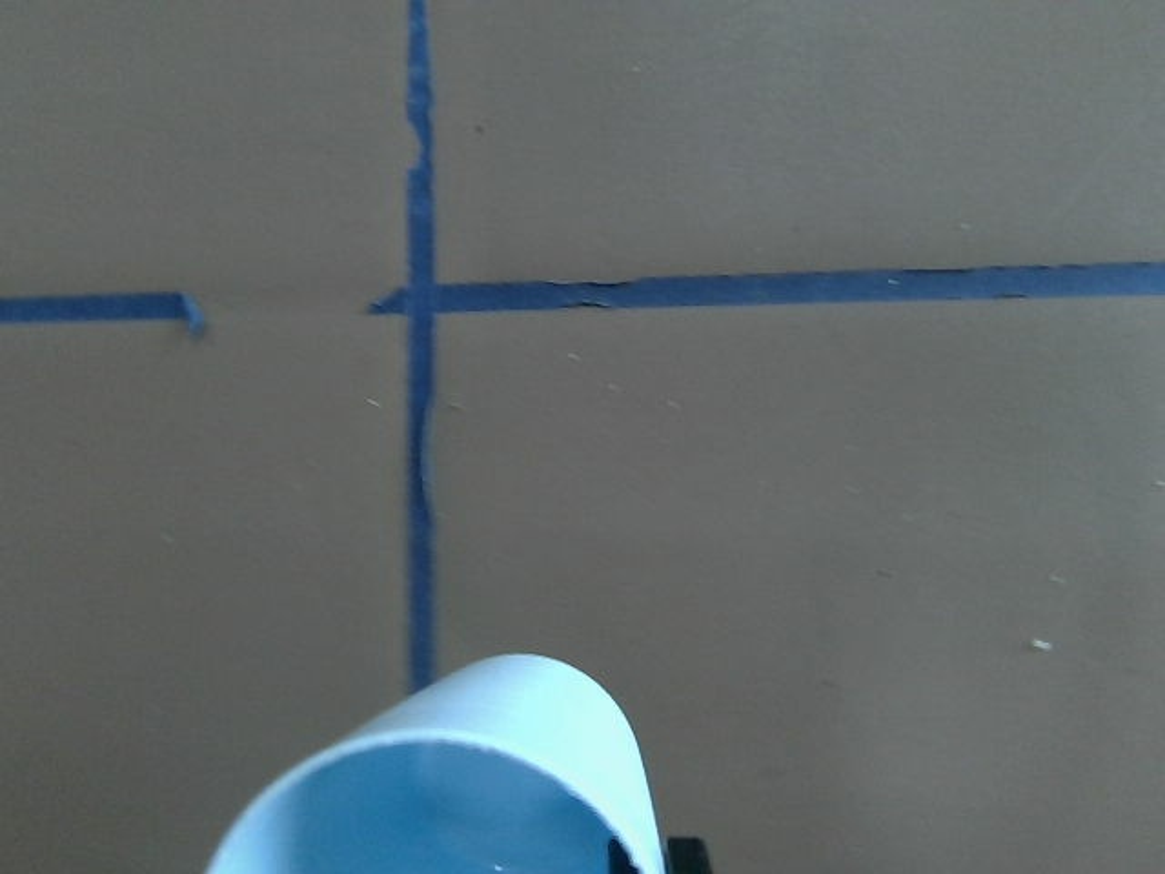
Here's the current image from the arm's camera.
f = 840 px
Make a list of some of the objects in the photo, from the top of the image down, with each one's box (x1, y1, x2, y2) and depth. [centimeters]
blue tape: [402, 0, 437, 690], 29.0 cm
blue tape: [371, 262, 1165, 313], 25.5 cm
blue tape: [368, 288, 410, 315], 29.1 cm
blue tape: [0, 291, 206, 337], 30.5 cm

